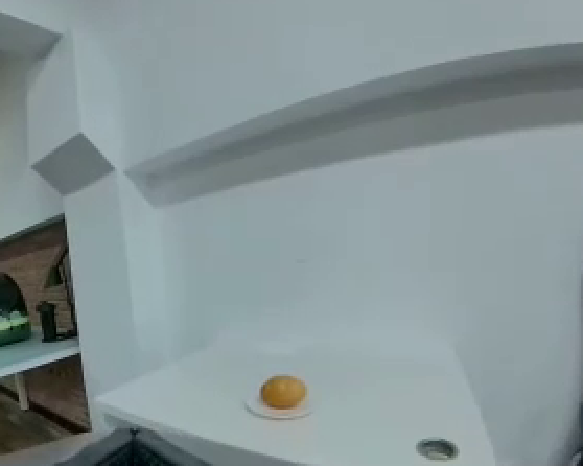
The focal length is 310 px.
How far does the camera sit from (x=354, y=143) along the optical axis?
99.5cm

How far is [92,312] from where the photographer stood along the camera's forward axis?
1.110 m

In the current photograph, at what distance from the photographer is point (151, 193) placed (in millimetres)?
1214

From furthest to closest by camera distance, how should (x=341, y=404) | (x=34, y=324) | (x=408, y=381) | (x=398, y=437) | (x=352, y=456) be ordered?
(x=34, y=324) > (x=408, y=381) > (x=341, y=404) > (x=398, y=437) > (x=352, y=456)

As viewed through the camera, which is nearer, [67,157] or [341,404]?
[341,404]

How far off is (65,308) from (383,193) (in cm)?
150.0

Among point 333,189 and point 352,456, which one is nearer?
point 352,456

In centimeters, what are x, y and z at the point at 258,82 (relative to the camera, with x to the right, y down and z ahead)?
(-7.3, -43.9, 91.9)

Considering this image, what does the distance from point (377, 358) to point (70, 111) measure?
4.293ft

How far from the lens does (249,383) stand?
2.434 feet

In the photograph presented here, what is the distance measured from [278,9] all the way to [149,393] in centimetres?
112.5

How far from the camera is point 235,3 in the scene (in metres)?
0.933

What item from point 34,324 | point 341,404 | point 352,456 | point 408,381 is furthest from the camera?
point 34,324

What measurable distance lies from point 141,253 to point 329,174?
72.9 cm

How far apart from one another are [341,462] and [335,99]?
0.843 metres

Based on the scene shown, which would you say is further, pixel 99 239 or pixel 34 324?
pixel 34 324

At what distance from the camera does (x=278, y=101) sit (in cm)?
90.0

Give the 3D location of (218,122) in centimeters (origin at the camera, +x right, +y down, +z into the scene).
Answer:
(-20.5, -34.6, 95.8)

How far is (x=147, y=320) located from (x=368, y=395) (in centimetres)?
83.6

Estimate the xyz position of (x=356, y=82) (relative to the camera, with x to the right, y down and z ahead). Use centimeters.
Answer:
(18.2, -37.7, 83.8)

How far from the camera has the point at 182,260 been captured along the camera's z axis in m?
1.177

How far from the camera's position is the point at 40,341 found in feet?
3.776

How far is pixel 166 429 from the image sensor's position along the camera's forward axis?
1.652ft
